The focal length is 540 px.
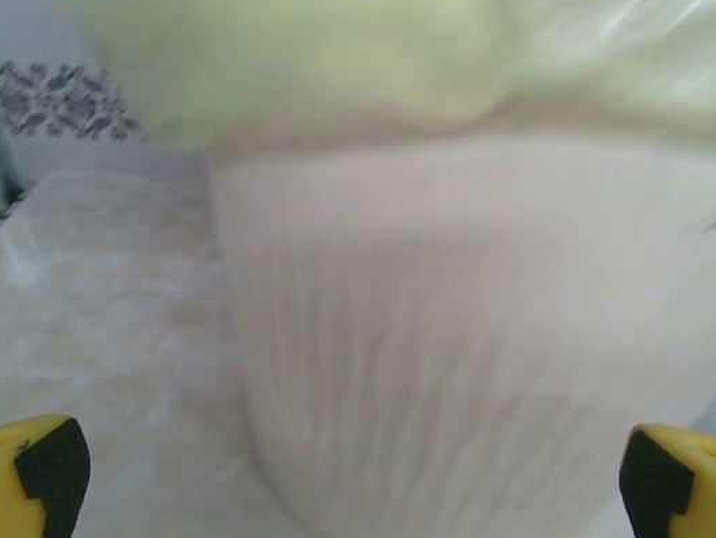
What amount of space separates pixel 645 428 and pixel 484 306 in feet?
0.157

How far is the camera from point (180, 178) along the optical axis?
525 mm

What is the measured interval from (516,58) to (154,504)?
28.6 centimetres

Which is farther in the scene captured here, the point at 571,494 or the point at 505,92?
the point at 571,494

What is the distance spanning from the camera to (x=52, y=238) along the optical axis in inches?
17.36

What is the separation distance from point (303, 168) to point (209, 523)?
227 millimetres

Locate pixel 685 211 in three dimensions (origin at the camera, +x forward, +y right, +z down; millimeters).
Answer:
(105, 64, -11)

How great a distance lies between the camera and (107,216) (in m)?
0.470

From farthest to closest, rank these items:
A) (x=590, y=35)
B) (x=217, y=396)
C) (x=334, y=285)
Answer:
(x=217, y=396) > (x=334, y=285) > (x=590, y=35)

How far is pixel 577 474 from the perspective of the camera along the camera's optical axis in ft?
0.611

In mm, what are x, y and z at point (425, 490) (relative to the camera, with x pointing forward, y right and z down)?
(202, 25, 81)

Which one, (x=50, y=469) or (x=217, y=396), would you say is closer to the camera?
(x=50, y=469)

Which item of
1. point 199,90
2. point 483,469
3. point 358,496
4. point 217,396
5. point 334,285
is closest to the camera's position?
point 199,90

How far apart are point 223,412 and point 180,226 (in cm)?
19.8

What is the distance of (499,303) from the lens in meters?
0.130

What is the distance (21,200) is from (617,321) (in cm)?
53.7

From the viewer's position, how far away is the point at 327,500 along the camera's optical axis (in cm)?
24.5

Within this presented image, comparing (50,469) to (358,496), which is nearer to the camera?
(50,469)

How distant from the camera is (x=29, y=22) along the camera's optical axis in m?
0.434

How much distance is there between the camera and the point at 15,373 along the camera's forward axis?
339mm

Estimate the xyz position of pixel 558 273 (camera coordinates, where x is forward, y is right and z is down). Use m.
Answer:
(0.120, 0.044, 0.001)

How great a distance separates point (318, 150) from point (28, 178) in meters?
0.512

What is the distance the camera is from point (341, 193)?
0.419 ft
